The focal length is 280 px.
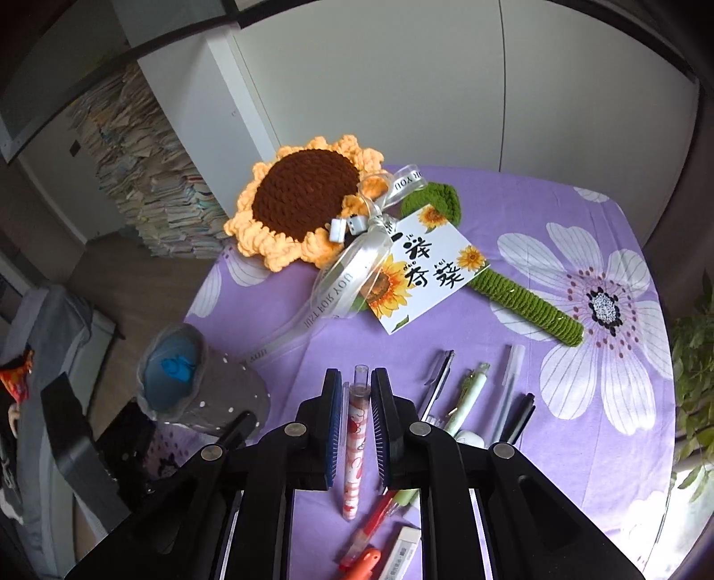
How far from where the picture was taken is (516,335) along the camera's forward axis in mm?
210

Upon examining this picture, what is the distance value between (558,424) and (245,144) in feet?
2.409

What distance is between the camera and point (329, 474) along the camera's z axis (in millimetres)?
70

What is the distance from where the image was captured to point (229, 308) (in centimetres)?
29.6

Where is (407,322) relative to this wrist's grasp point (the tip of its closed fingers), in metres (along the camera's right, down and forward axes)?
(0.041, -0.023, 0.090)

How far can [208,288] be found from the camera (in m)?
0.321

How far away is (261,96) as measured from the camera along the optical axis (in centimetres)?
46.7

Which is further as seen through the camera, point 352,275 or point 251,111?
point 251,111

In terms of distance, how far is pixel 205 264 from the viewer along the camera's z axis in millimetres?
1171

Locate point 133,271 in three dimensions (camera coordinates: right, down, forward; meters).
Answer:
(-1.462, -0.224, 1.371)

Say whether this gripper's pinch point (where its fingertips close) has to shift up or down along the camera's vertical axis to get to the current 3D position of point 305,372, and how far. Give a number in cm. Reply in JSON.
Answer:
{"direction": "down", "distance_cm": 2.3}

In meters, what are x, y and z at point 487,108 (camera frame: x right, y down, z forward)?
(0.260, -0.386, 0.390)

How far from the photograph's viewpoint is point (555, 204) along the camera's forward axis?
0.276m

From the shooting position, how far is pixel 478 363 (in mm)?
207

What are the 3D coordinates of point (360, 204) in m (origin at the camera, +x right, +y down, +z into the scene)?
(0.006, -0.099, 0.258)

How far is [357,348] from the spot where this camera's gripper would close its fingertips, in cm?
10.9

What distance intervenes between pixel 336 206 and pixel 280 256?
7.8 cm

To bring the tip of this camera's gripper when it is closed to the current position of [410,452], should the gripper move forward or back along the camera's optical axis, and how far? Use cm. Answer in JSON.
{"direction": "back", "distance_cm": 5.7}

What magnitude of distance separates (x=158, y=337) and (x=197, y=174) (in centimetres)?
86.3

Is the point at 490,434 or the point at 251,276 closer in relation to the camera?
the point at 490,434

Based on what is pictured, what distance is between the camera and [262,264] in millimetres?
320

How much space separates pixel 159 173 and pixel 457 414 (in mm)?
1176

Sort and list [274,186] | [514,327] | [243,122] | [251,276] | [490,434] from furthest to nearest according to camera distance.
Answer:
[243,122]
[251,276]
[274,186]
[514,327]
[490,434]

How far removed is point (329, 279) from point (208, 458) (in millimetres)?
173

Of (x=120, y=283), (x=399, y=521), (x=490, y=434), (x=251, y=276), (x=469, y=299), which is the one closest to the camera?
(x=399, y=521)

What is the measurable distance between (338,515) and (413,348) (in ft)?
0.498

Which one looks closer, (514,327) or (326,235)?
(514,327)
